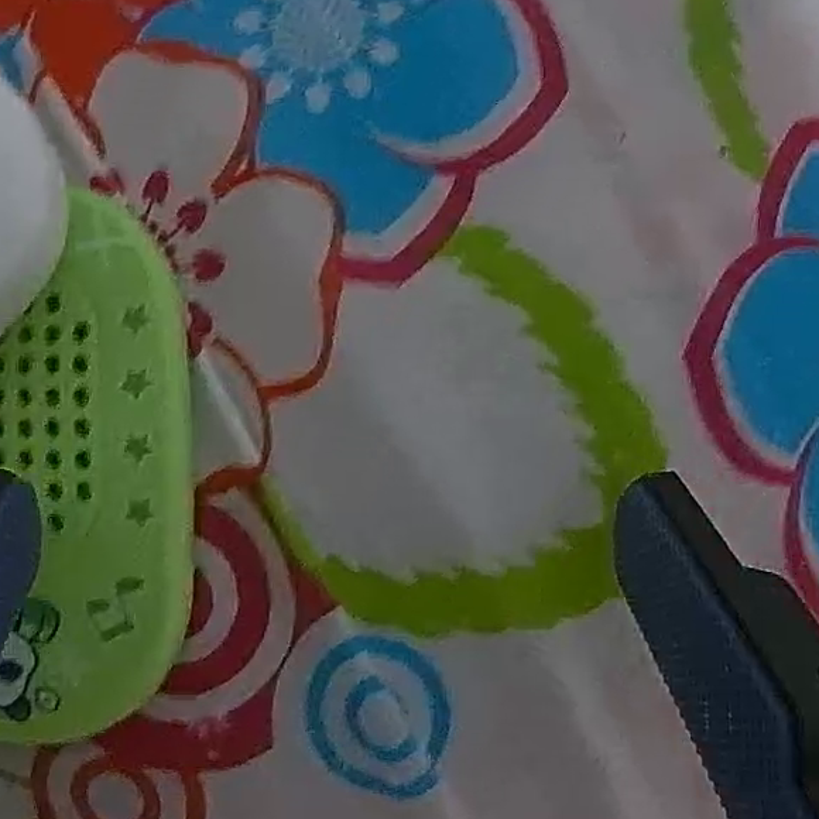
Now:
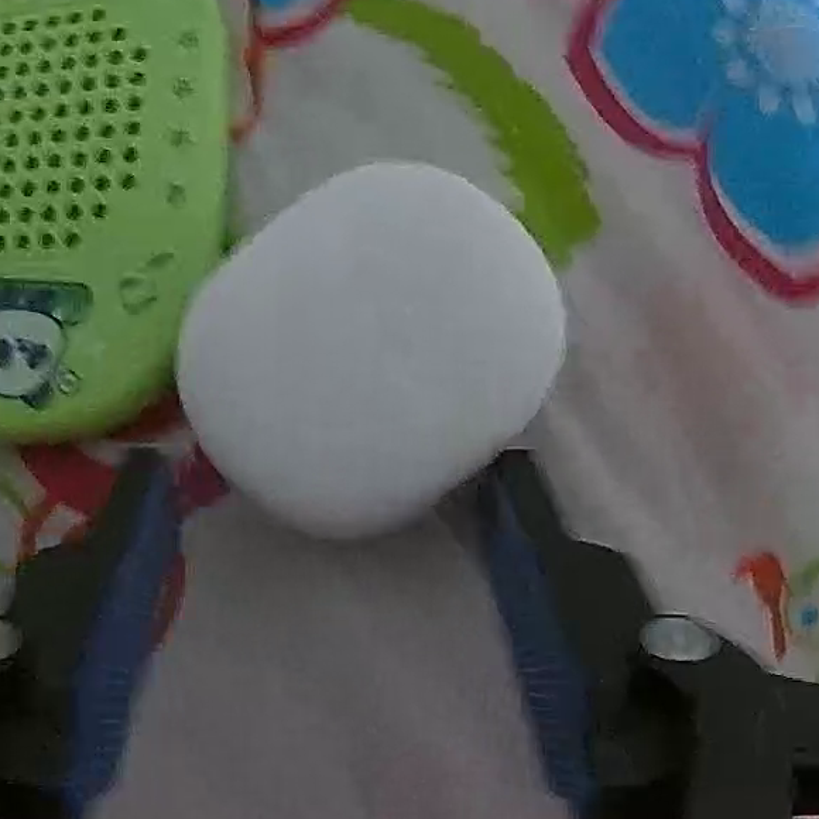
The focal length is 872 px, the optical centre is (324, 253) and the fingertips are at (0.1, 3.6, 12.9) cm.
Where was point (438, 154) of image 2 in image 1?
[524, 455]
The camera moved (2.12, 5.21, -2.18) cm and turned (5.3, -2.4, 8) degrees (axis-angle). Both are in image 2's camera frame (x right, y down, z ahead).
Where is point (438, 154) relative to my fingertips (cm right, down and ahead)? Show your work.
Match in image 1: (524, 455)
Lens distortion: small
With the camera's turn undone = (524, 455) rotated by (-5.3, 2.4, -8) degrees = (601, 511)
Parallax in y = 511 - 154 = 357 px
Pixels from centre = 511 - 253 = 258 px
Depth = (focal length * move down - pixels from centre * move ahead) / parallax = (872 * 5.21 - 258 * (-2.18)) / 357 = (4543.12 - (-562.44)) / 357 = 5105.56 / 357 = 14.3 cm
Right of the camera = (x - centre x) * depth / focal length = (438 - 324) * 14.3 / 872 = 1.9 cm
Down from the camera = (y - centre y) * depth / focal length = (154 - 253) * 14.3 / 872 = -1.6 cm
From the fingertips = (right, down, depth) - fingertips = (1.9, -1.6, 14.3) - (0.1, 3.6, 12.9) = (1.8, -5.2, 1.4) cm
Between the fingers? no
